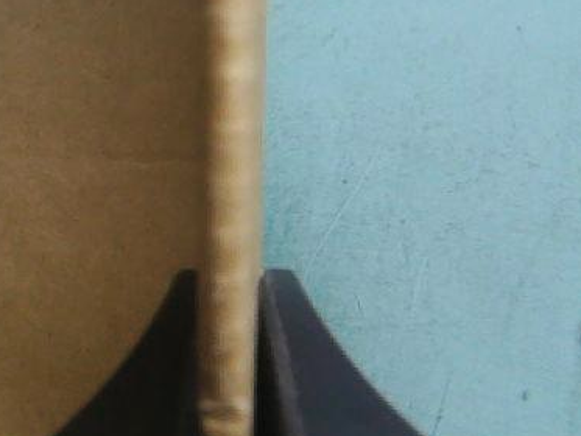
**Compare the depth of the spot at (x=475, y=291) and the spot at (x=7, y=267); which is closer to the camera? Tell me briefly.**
the spot at (x=7, y=267)

